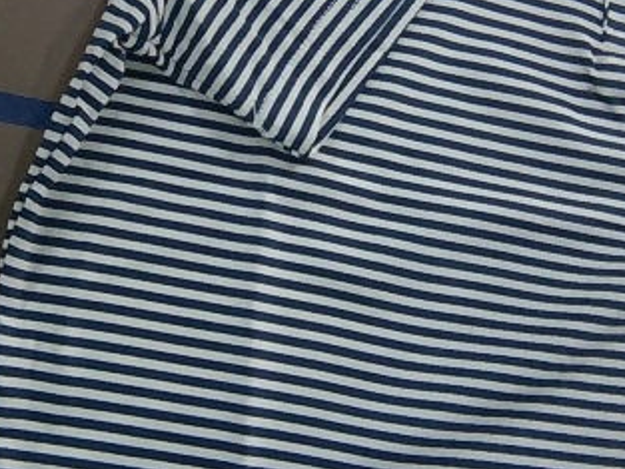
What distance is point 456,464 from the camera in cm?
32.8

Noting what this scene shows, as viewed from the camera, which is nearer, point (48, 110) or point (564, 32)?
point (48, 110)

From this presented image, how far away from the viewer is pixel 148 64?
31.1 centimetres

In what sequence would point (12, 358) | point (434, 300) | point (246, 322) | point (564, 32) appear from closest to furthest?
1. point (12, 358)
2. point (246, 322)
3. point (434, 300)
4. point (564, 32)

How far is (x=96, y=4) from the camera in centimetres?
31.0

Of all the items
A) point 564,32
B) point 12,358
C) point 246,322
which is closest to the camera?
point 12,358

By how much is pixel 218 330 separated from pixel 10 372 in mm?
68

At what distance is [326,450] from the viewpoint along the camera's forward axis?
12.40 inches

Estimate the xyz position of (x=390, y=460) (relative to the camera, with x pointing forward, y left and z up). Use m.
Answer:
(0.321, -0.025, -0.075)

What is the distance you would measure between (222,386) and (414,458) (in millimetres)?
70

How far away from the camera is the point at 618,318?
1.153 feet

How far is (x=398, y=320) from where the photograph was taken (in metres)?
0.33

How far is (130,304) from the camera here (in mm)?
300

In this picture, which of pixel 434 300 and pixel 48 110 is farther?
pixel 434 300

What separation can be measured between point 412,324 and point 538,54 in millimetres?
113

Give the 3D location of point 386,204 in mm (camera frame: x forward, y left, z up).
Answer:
(330, -25, 11)

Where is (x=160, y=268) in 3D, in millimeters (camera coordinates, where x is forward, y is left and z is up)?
(305, 50, -11)

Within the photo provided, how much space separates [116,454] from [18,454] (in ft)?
0.10

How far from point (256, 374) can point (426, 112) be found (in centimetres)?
11.1

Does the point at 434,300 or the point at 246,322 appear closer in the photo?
the point at 246,322

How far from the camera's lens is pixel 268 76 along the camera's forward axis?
0.32m

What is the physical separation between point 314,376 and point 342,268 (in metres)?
0.04

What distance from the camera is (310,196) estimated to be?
32.2 cm
